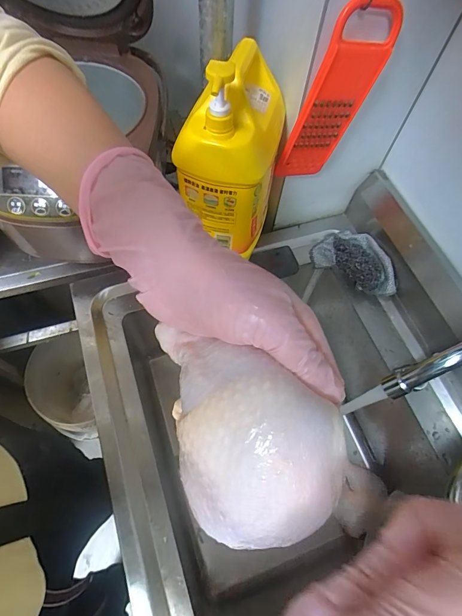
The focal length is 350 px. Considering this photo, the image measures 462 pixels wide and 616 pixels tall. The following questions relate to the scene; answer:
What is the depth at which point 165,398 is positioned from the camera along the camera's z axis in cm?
76.7

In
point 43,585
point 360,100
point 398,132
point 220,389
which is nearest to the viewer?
point 220,389

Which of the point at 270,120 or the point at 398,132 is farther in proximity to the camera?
the point at 398,132

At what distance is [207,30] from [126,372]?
0.514m

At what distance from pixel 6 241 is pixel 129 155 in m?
0.516

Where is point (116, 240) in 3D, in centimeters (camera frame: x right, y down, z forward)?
(-6.2, -3.6, 18.7)

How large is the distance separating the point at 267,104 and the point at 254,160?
0.112 metres

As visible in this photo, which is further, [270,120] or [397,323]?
[397,323]

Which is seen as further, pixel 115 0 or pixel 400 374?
pixel 115 0

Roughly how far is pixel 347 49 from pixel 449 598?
1.704ft

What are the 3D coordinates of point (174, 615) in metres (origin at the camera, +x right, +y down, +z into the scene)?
(-0.071, 0.385, 0.434)

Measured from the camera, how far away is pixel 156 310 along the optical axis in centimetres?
18.7

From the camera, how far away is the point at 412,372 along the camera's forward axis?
32.9 centimetres

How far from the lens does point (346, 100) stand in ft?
1.586

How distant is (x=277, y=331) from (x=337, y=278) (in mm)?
569

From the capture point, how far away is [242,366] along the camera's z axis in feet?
0.525

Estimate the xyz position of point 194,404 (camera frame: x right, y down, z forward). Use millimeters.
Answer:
(-17, 45, 161)

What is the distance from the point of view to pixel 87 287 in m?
0.616

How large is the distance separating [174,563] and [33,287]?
48.9 cm

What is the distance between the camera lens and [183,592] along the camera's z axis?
44.5 cm

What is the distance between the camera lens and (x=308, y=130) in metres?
0.507

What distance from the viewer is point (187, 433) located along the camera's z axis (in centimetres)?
16.0

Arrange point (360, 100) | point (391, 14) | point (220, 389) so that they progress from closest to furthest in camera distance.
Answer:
point (220, 389)
point (391, 14)
point (360, 100)
